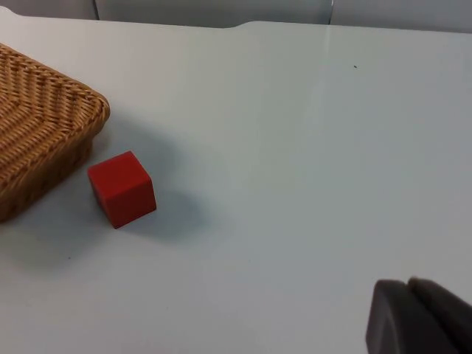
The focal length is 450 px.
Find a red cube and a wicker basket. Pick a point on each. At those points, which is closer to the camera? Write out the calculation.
Red cube: pixel (122, 184), depth ≈ 44.2 cm
Wicker basket: pixel (53, 116), depth ≈ 55.5 cm
Comparison: 44.2 < 55.5
Closer: red cube
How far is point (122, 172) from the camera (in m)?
0.45
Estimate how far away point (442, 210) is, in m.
0.49
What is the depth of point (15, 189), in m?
0.43
